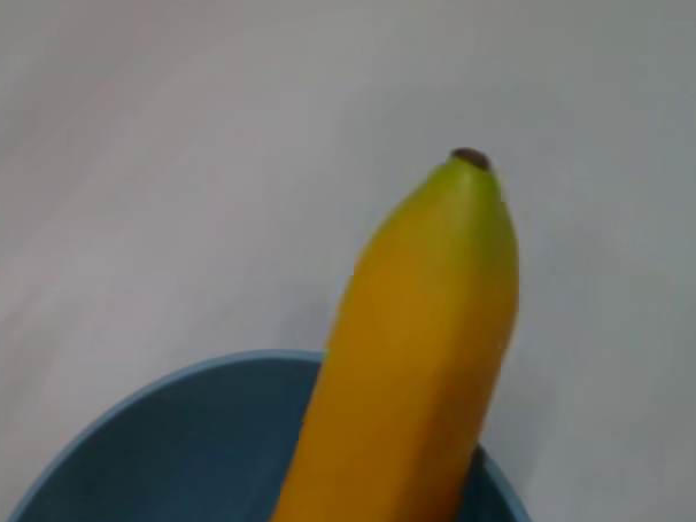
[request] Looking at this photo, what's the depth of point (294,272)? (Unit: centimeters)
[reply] approximately 30.1 centimeters
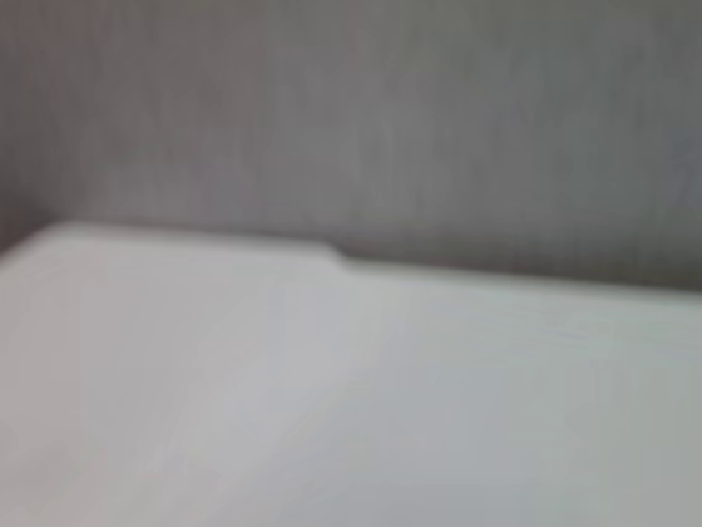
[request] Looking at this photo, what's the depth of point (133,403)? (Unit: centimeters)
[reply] approximately 51.8 centimeters
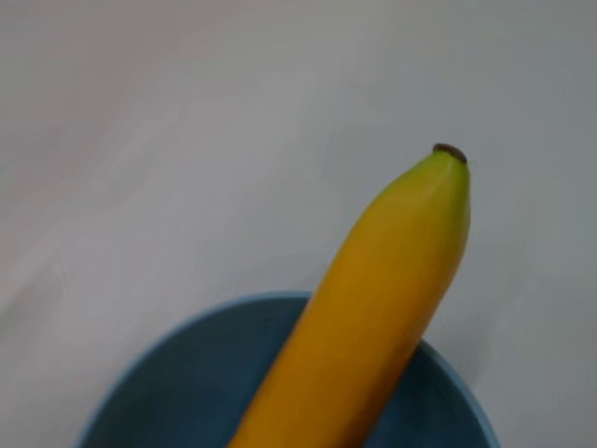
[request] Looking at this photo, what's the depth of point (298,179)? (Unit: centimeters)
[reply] approximately 35.1 centimeters
